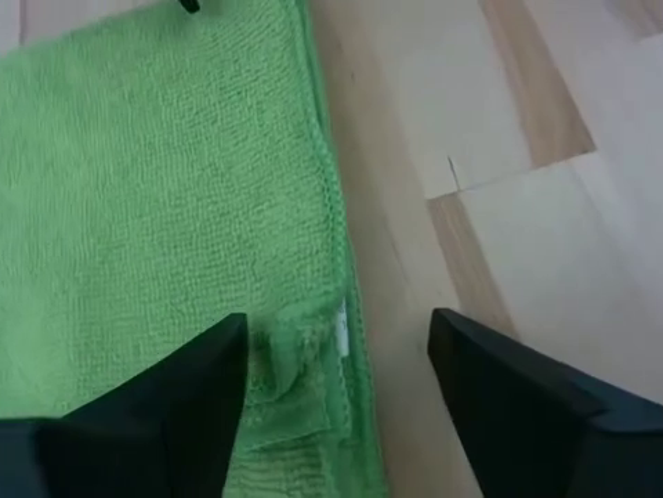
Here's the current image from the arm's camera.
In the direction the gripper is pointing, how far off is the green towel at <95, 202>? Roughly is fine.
4 cm

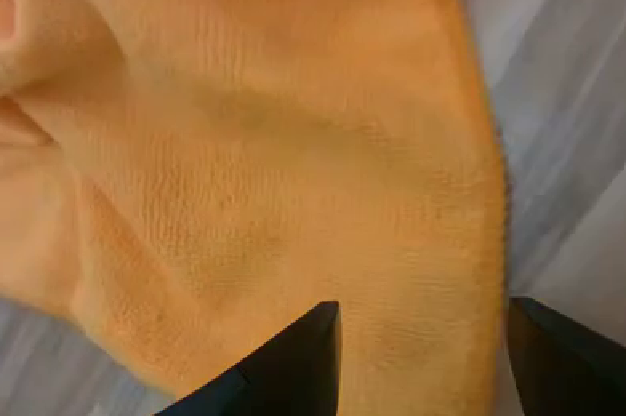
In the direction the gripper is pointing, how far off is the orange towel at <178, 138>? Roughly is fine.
5 cm

